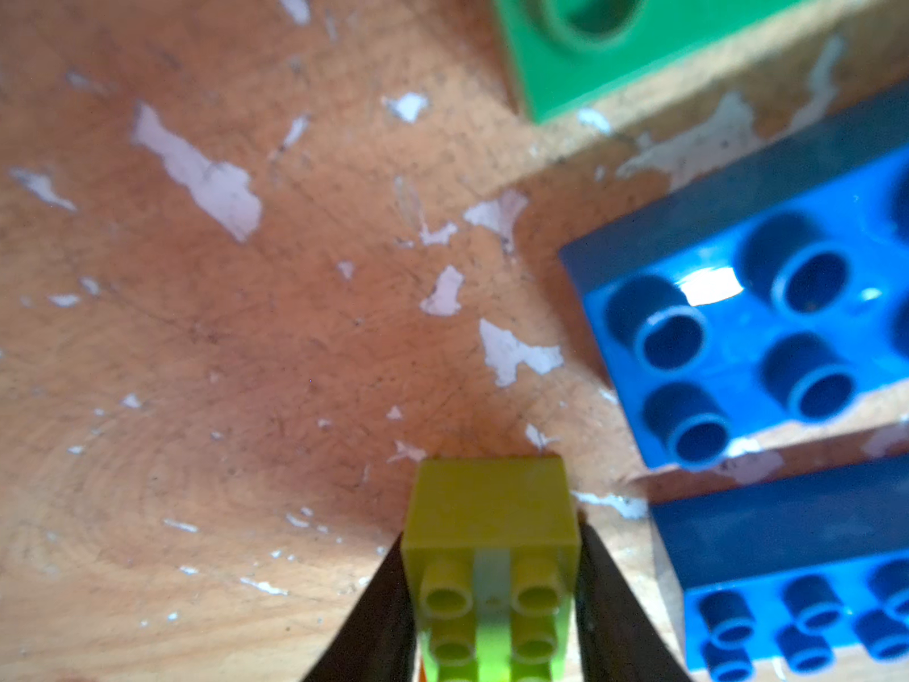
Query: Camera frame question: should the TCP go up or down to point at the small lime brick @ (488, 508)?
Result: up
